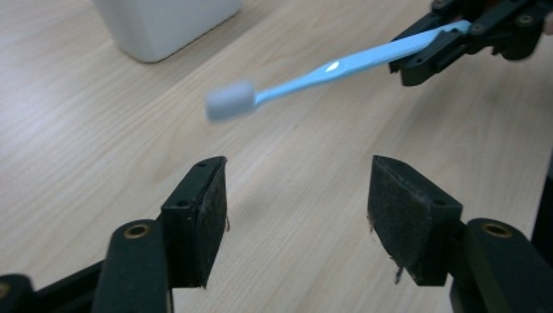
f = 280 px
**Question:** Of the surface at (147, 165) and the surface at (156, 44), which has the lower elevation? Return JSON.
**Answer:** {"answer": "surface at (147, 165)"}

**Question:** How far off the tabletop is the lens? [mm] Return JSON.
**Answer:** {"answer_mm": 193}

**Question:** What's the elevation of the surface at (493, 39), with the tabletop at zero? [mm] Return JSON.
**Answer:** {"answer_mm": 93}

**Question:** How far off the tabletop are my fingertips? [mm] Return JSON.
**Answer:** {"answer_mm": 93}

